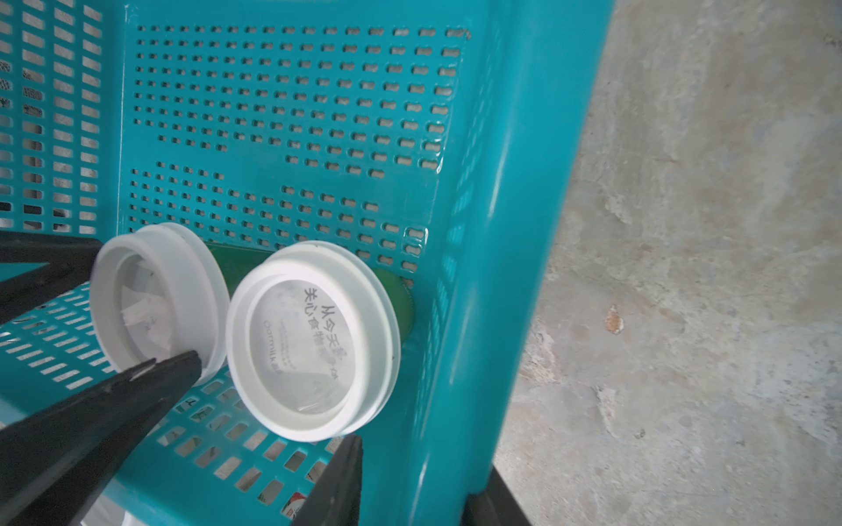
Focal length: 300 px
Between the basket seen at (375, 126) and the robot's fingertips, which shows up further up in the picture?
the basket seen at (375, 126)
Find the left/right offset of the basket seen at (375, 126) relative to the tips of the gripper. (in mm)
22 left
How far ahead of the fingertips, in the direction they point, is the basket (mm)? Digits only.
137
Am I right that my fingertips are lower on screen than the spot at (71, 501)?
no
